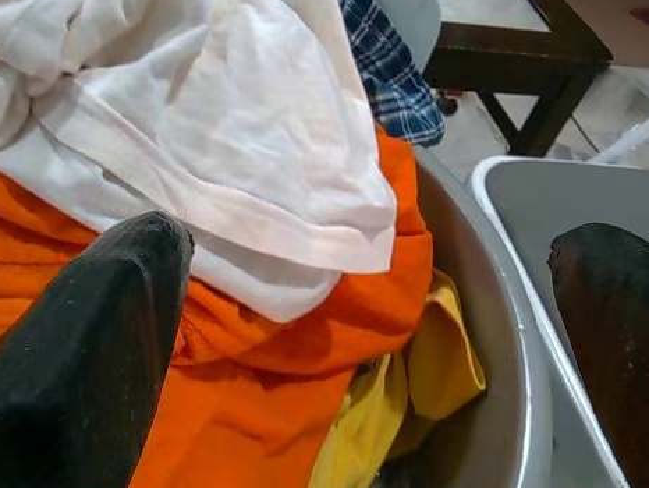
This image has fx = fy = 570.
A string stretched from the round metal tub near (486, 356) to the spot at pixel (542, 145) would measure 68.5 cm.
Along the camera's viewing axis, the spot at pixel (42, 234) is 14.8 cm out.
Of the round metal tub near (486, 356) and the spot at pixel (542, 145), the camera is farther from the spot at pixel (542, 145).
The camera is separated from the spot at pixel (456, 321) by 27.2 cm.
The 3D distance between the spot at pixel (130, 98) and the spot at pixel (456, 321) comes to 18.5 cm.
